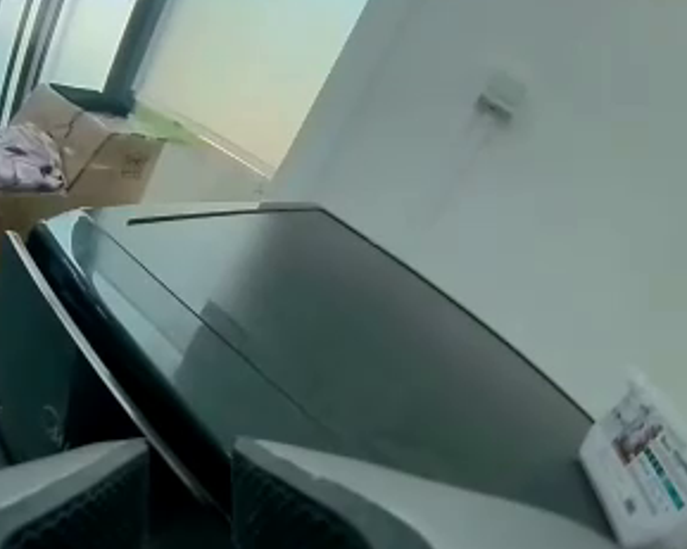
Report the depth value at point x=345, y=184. Approx. 0.890 meters.
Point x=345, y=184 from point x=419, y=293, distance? Approx. 0.508 meters.
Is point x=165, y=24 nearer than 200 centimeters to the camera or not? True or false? True.
